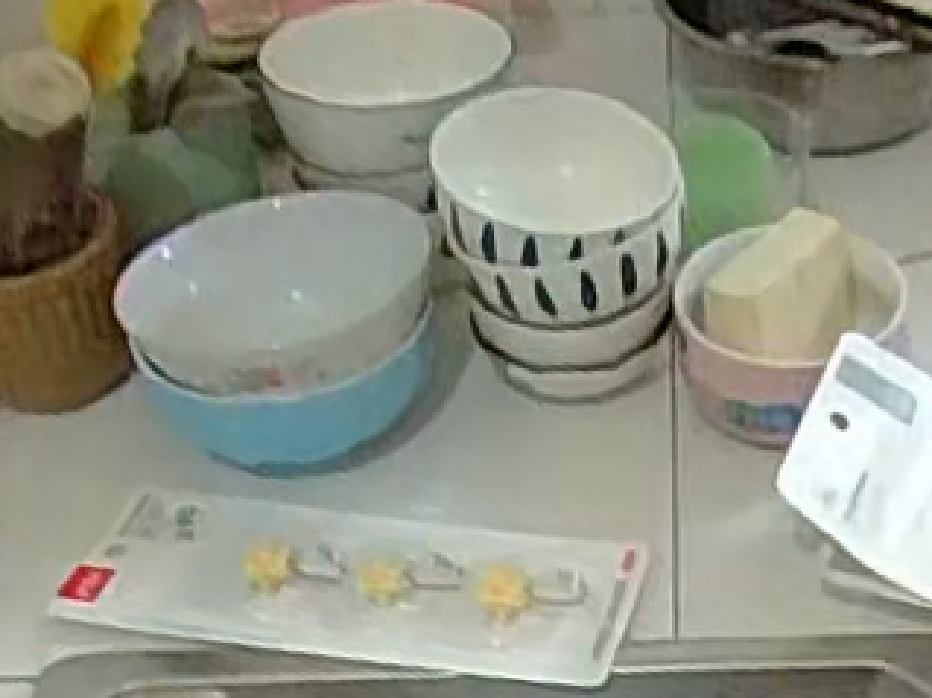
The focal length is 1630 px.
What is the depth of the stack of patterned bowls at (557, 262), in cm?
76.9
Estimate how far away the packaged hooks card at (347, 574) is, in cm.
72.2
